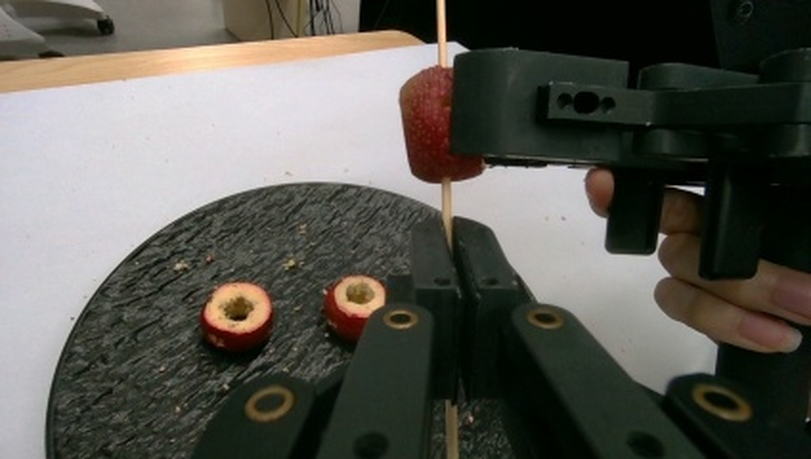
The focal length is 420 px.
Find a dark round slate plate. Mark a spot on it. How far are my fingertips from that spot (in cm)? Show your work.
Where the fingertips would meet: pixel (441, 257), depth ~ 11.4 cm
Dark round slate plate: pixel (144, 287), depth ~ 18.3 cm
Ahead = object depth - fingertip depth = 18.3 - 11.4 = 6.9 cm
Right of the fingertips ~ -12.6 cm
Down from the fingertips ~ 1.8 cm
Straight-line distance = sqrt(ahead**2 + right**2 + down**2) = sqrt(6.9**2 + (-12.6)**2 + 1.8**2) = 14.5 cm
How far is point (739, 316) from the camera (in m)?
0.12
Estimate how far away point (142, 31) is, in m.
1.71
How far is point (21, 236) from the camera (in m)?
0.21
